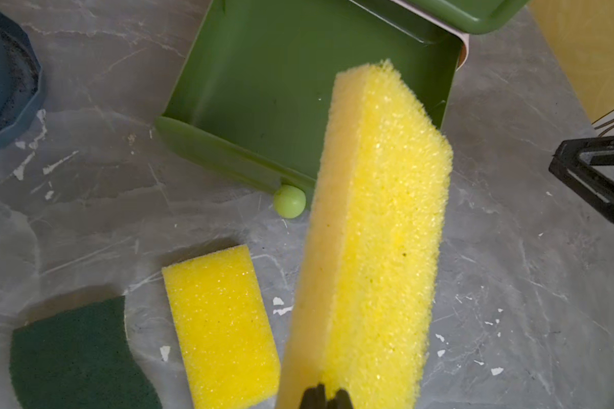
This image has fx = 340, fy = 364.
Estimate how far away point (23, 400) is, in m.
0.22
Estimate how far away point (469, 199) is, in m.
0.42
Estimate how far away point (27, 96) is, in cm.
27.9
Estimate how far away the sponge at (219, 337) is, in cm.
24.8
